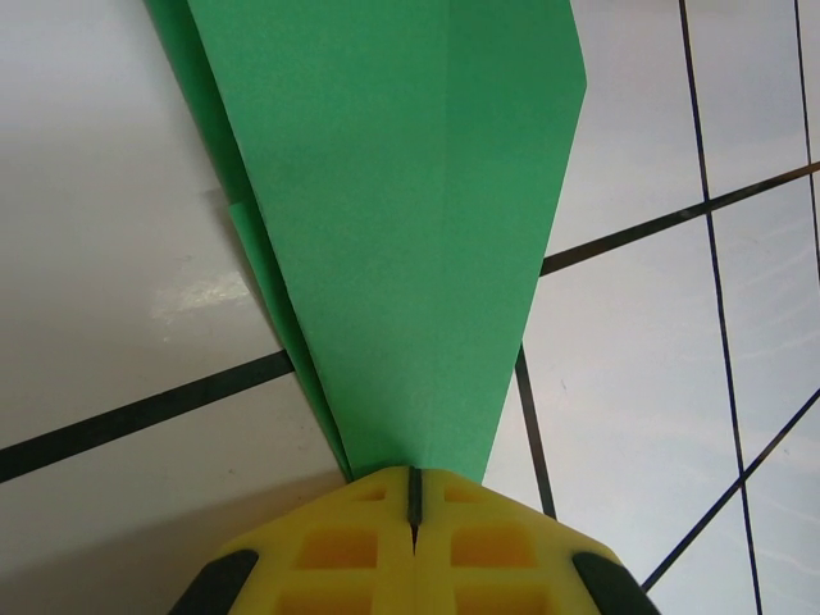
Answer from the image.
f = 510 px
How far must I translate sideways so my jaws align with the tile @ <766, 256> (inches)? 5.4 to the right
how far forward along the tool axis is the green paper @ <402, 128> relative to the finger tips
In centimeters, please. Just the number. 2.4
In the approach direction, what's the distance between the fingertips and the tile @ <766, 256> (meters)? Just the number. 0.116
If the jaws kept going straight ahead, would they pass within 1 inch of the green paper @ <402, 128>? no
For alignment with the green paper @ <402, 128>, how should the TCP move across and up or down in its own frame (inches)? 0.1 to the left and 2.4 up
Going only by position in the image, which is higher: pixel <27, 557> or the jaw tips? the jaw tips
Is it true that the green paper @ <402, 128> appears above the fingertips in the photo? yes
